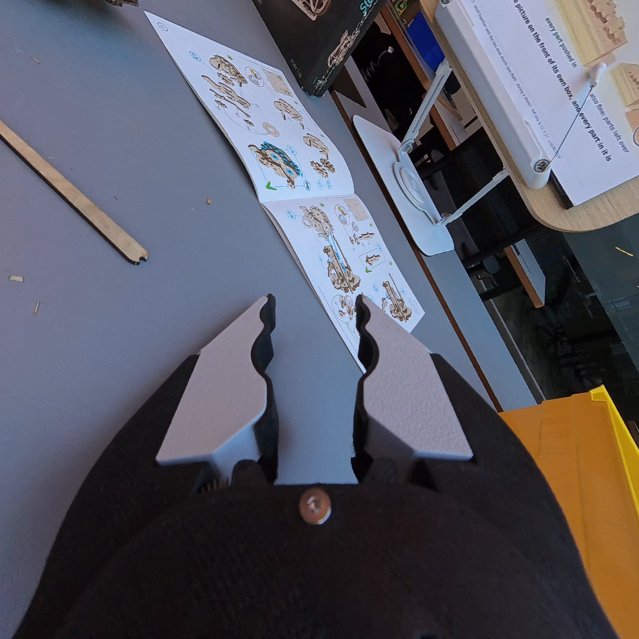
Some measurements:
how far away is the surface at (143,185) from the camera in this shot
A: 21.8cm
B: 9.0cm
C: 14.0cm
C
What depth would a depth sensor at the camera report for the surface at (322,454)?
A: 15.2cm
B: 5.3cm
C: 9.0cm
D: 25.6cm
A
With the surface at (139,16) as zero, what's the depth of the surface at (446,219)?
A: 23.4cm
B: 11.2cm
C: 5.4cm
A
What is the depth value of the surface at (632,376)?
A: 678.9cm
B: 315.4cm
B
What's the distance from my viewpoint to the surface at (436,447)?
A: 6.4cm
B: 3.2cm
A
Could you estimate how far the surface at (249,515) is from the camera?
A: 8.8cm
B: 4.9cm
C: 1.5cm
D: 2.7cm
B
